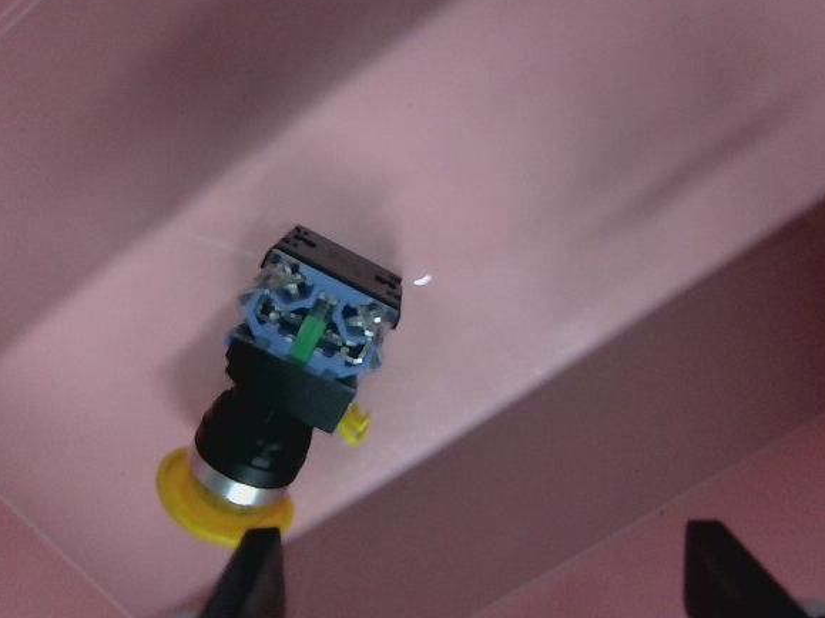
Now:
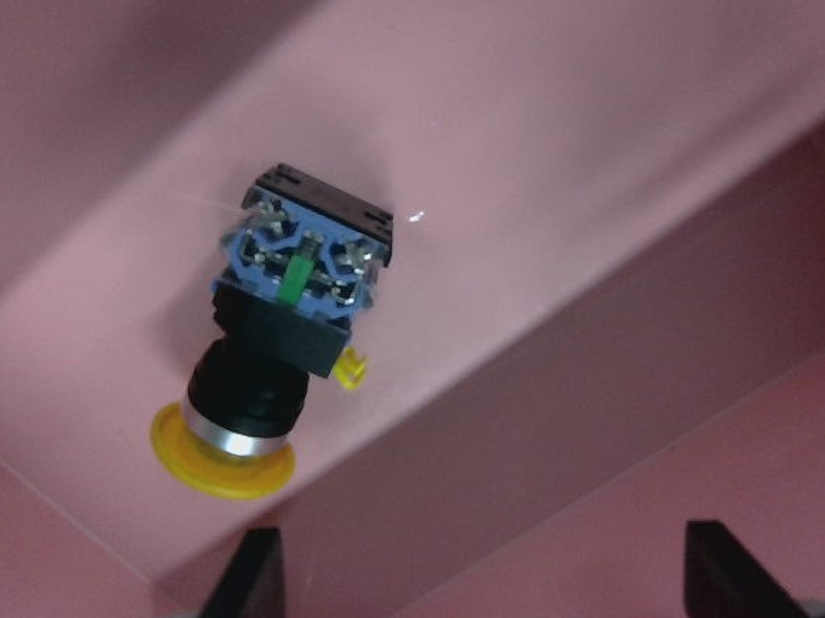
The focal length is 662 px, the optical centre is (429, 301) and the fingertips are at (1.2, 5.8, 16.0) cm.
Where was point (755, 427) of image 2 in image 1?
[749, 491]
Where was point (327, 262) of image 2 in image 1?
[338, 323]
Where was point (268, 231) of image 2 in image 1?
[285, 292]
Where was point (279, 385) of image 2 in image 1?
[285, 438]
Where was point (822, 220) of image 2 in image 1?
[813, 292]
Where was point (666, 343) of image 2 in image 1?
[662, 407]
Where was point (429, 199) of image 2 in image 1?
[437, 263]
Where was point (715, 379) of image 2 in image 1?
[710, 443]
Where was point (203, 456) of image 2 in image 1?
[205, 503]
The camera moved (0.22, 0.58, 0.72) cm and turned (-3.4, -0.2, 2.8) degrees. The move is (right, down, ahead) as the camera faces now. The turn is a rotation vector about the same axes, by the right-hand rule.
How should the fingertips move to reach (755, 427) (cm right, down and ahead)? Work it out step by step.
Match in image 1: (749, 491)
Lens distortion: small
With the camera's turn undone = (749, 491) rotated by (3.4, 0.2, -2.8) degrees = (755, 434)
Disparity in y = 434 - 427 = 7 px, too small to triangulate
Estimated depth ≈ 18.7 cm
Right of the camera = (x - centre x) · depth / focal length = (755 - 429) · 18.7 / 662 = 9.2 cm
Down from the camera = (y - centre y) · depth / focal length = (427 - 301) · 18.7 / 662 = 3.6 cm
From the fingertips = (right, down, depth) - fingertips = (9.2, 3.6, 18.7) - (1.2, 5.8, 16.0) = (8.0, -2.2, 2.7) cm
If I closed now, would that point be between the fingertips? no
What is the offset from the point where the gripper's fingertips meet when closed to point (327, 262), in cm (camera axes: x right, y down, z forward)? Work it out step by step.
Match in image 1: (338, 323)
Lens distortion: small
With the camera's turn undone = (338, 323) rotated by (3.4, 0.2, -2.8) degrees = (341, 288)
Disparity in y = 288 - 262 = 26 px
Pixels from centre = 288 - 301 = -13 px
Depth = (focal length · move down - pixels from centre · move ahead) / disparity = (662 · 0.58 - (-13) · 0.72) / 26 = (383.96 - (-9.36)) / 26 = 393.32 / 26 = 15.1 cm
Right of the camera = (x - centre x) · depth / focal length = (327 - 429) · 15.1 / 662 = -2.3 cm
Down from the camera = (y - centre y) · depth / focal length = (262 - 301) · 15.1 / 662 = -0.9 cm
From the fingertips = (right, down, depth) - fingertips = (-2.3, -0.9, 15.1) - (1.2, 5.8, 16.0) = (-3.5, -6.7, -0.9) cm
If I closed now, would that point be between the fingertips? no
